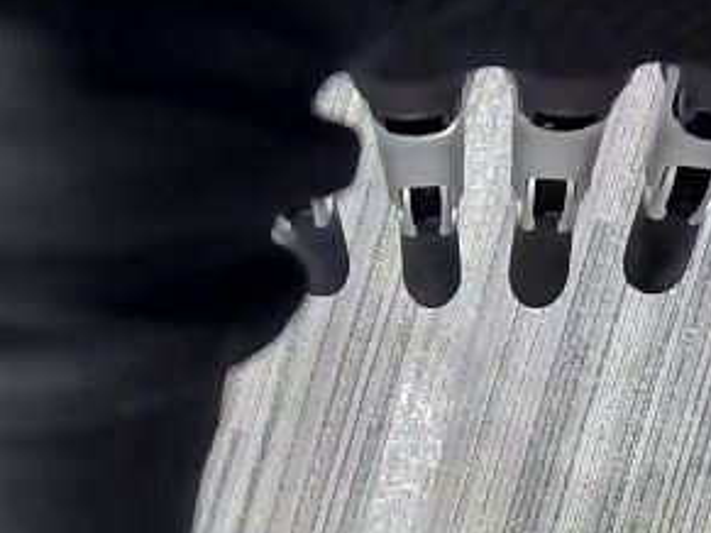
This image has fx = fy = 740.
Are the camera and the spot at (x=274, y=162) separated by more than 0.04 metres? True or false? True
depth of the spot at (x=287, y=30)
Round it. 6 centimetres
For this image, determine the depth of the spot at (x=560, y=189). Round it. 15 centimetres
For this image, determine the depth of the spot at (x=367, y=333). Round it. 69 centimetres
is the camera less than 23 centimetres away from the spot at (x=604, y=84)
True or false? True
